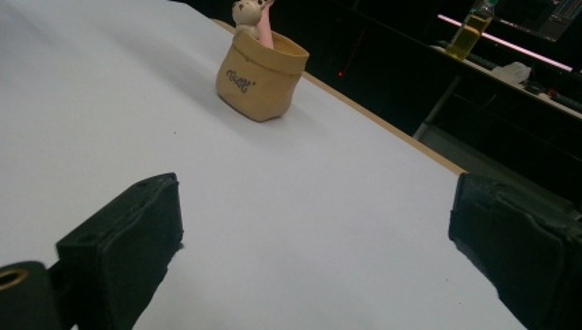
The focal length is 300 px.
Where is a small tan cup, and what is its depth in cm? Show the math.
Location: (261, 76)
Edges: (224, 59), (294, 89)
Size in pixels = sqrt((294 - 224)^2 + (89 - 59)^2) = 76 px
Physical size: about 7.8 cm
Distance = focal length * physical size / size in pixels = 300 * 7.8 / 76 = 30.8 cm
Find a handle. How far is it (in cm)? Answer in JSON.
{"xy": [247, 14], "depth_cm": 27.9}
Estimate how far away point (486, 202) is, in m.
0.076
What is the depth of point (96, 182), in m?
0.182
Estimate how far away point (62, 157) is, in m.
0.188
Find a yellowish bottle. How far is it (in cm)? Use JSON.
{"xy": [471, 26], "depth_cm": 108.5}
